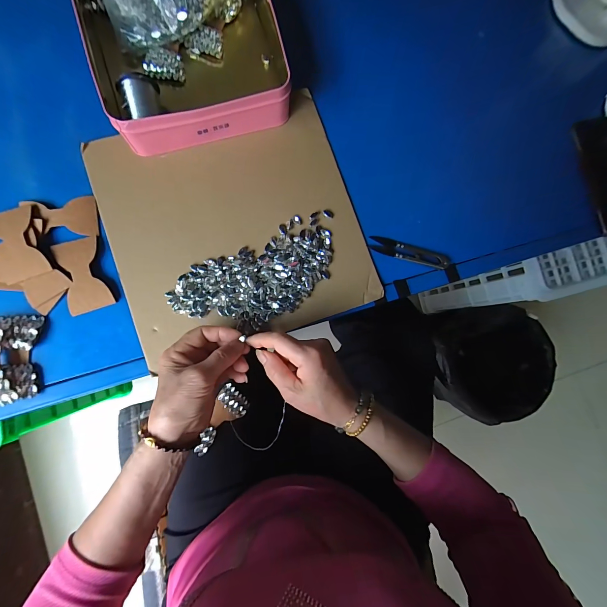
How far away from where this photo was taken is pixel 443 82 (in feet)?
1.805

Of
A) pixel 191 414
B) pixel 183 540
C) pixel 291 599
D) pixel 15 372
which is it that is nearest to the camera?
pixel 291 599

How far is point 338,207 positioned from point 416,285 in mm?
141

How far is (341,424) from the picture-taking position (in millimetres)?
297

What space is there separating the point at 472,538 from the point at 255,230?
0.387 m

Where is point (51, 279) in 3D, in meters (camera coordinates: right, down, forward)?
(-0.278, -0.027, 0.329)

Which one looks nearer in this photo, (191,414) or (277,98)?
(191,414)

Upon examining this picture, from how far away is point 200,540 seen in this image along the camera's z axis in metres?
0.364

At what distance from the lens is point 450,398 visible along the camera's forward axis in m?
0.801

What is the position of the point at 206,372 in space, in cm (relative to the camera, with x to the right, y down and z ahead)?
(-8.8, 6.3, 27.2)

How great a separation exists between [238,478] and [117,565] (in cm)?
16.0

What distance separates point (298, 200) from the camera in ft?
1.253

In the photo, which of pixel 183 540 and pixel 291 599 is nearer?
pixel 291 599

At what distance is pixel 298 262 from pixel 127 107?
248 mm

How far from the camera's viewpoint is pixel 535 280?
1.754 feet

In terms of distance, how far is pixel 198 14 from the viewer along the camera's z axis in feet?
1.143

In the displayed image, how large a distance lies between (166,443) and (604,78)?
81.1 centimetres

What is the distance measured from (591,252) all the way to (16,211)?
0.882 meters

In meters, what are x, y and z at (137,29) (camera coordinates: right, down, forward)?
(-0.200, -0.330, 0.358)

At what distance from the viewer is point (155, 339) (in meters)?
0.342

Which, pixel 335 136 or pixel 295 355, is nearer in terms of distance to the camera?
pixel 295 355

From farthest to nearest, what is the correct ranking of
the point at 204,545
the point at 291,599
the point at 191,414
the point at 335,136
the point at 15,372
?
the point at 335,136, the point at 204,545, the point at 15,372, the point at 191,414, the point at 291,599

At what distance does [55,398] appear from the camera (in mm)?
332
